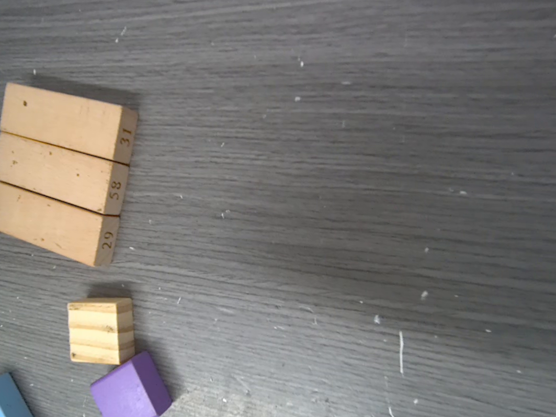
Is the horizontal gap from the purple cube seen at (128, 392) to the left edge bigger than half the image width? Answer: No.
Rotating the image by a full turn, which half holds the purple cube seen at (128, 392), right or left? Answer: Left.
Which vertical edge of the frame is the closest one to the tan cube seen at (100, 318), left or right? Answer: Left.
